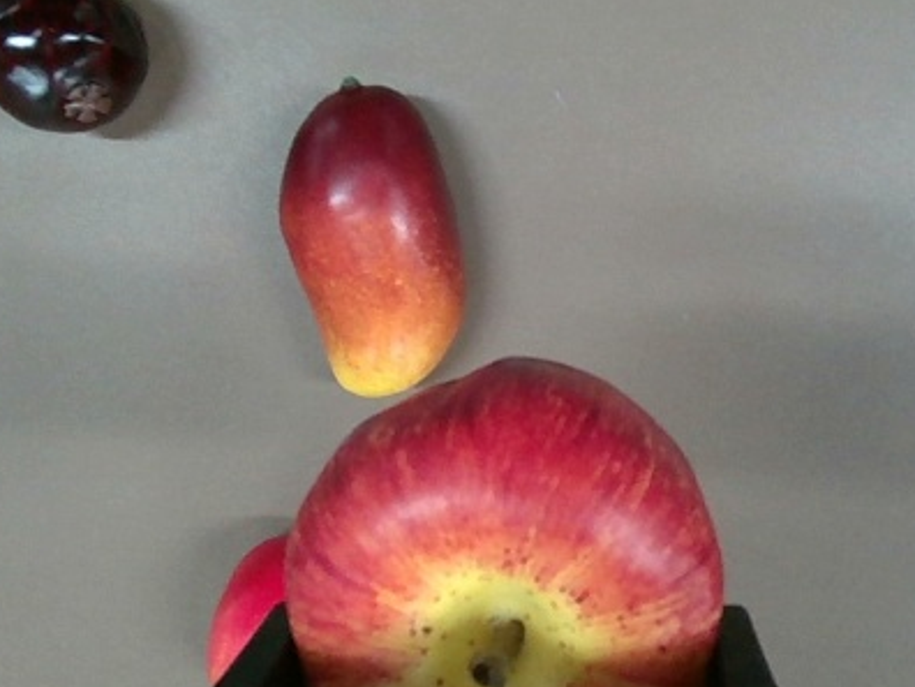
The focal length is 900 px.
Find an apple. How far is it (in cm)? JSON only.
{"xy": [502, 556], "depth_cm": 12.8}
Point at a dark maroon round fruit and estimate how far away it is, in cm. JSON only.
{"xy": [56, 40], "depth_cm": 32.3}
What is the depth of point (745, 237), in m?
0.39
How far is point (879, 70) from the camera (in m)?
0.38
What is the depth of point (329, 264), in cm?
33.6
